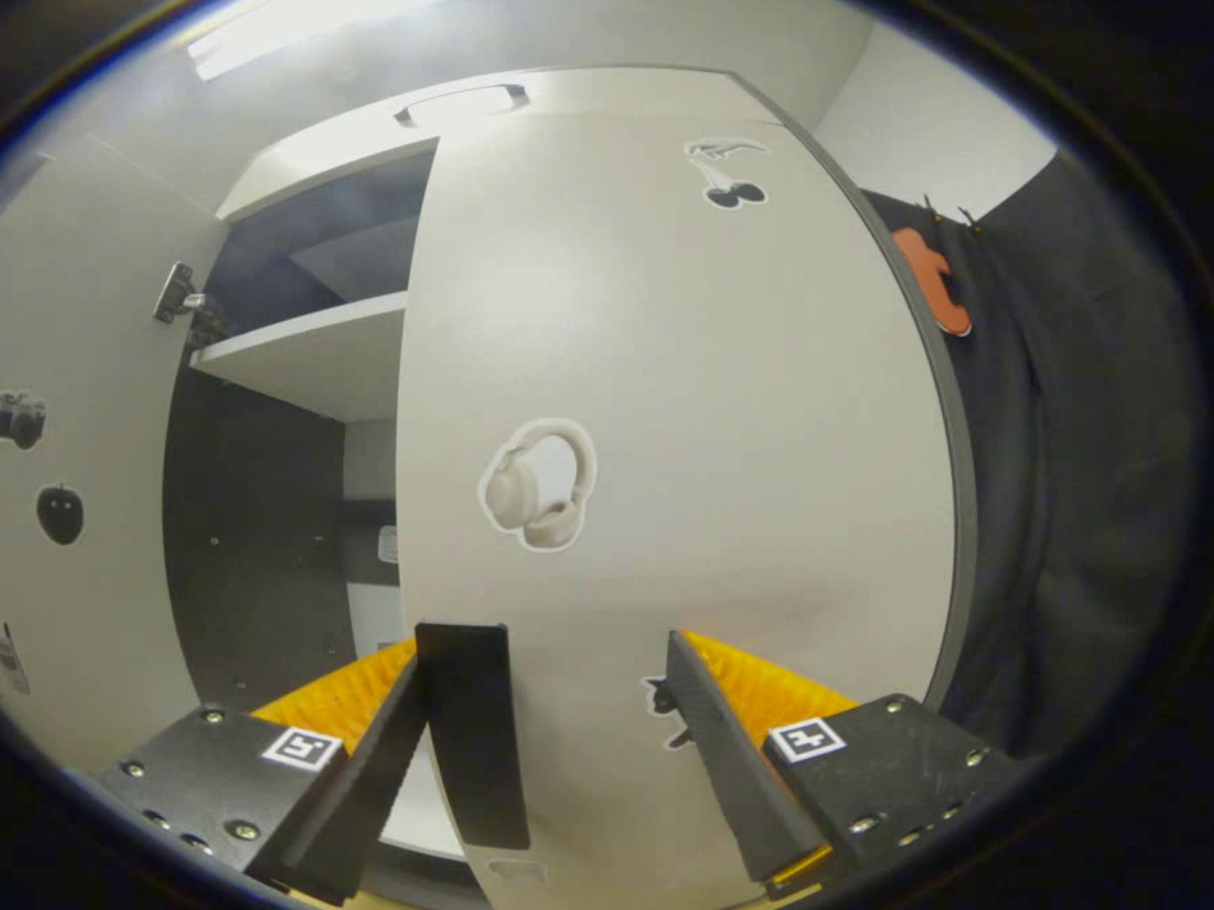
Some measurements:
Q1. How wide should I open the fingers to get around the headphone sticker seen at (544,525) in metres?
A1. Approximately 0.041 m

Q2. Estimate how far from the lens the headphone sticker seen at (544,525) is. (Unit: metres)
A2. Approximately 0.153 m

